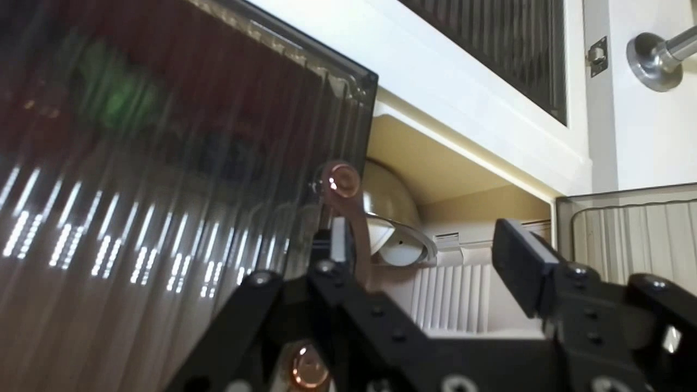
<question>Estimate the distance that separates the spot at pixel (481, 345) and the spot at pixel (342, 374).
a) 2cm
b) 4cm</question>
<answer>b)</answer>
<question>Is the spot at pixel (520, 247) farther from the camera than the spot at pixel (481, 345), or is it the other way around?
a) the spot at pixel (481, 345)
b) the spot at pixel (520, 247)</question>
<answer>b)</answer>
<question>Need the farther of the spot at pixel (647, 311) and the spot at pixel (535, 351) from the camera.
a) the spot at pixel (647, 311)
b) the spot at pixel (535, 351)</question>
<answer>a)</answer>
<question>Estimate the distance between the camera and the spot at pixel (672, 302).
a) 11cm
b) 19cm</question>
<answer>a)</answer>
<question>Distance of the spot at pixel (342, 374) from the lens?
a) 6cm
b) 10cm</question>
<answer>b)</answer>
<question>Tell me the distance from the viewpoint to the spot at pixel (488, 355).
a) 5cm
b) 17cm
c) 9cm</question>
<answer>c)</answer>
